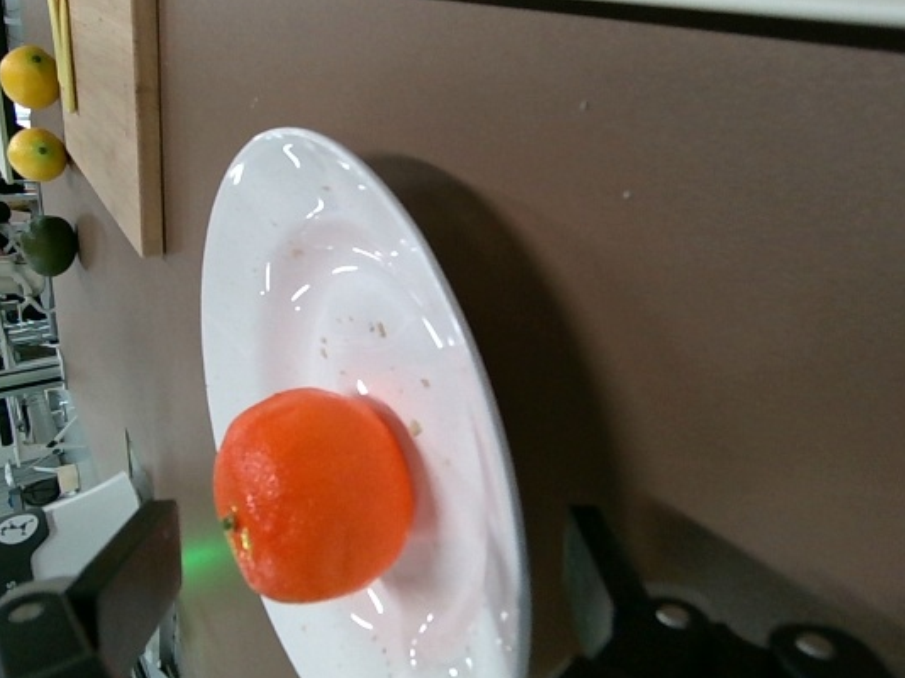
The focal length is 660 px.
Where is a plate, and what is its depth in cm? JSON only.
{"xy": [327, 295], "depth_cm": 25.5}
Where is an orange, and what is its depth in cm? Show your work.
Position in the image: (312, 489)
Edge pixels: (280, 394), (346, 592)
Apparent size = √((346 - 280)² + (592 - 394)²) = 209 px
Real size ≈ 6.7 cm
Depth = focal length × real size / apparent size = 660 × 6.7 / 209 = 21.2 cm
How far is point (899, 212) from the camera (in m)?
0.105
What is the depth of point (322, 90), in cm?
25.7
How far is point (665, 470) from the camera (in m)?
0.150
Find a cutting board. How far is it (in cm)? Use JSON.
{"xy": [114, 129], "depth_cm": 50.5}
